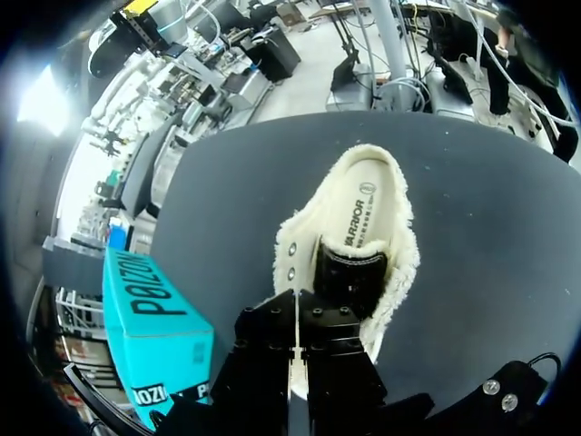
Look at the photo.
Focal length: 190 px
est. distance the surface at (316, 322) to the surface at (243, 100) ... 195.5 centimetres.
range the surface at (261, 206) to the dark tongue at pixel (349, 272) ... 19.3 centimetres.
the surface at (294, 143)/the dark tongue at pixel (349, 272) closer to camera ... The dark tongue at pixel (349, 272).
